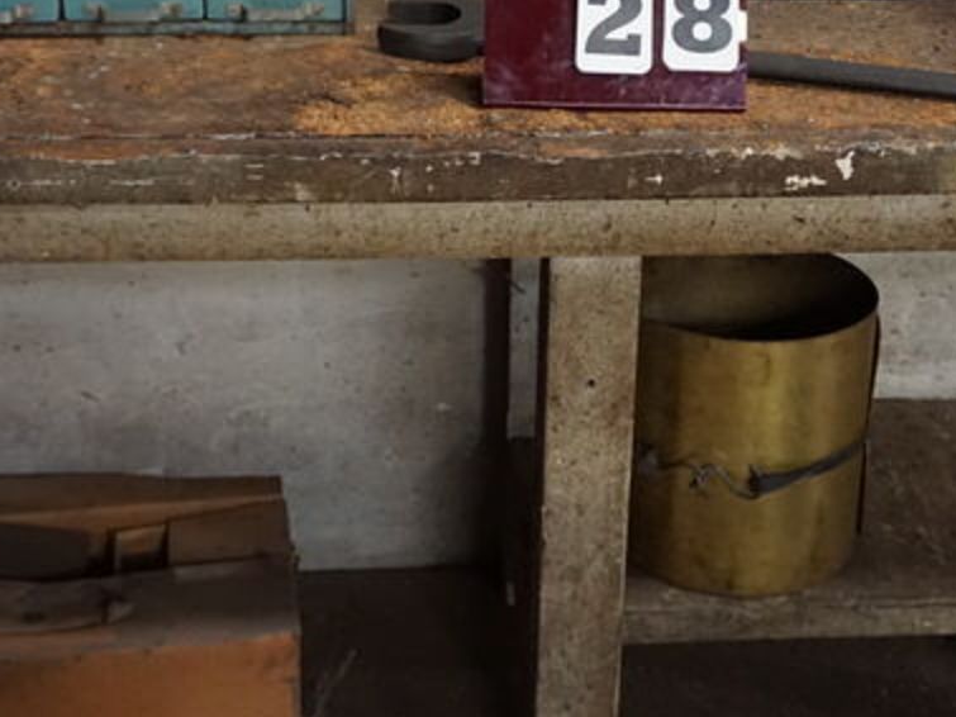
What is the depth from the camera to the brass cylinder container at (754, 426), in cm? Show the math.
Edge pixels: (754, 256), (754, 599)
Physical size across the view ≈ 35.4 cm
Size in pixels = 599 − 256 = 343 px
Focal length ≈ 1590 px
Distance = focal length × physical size ÷ size in pixels = 1590 × 35.4 ÷ 343 = 164.1 cm
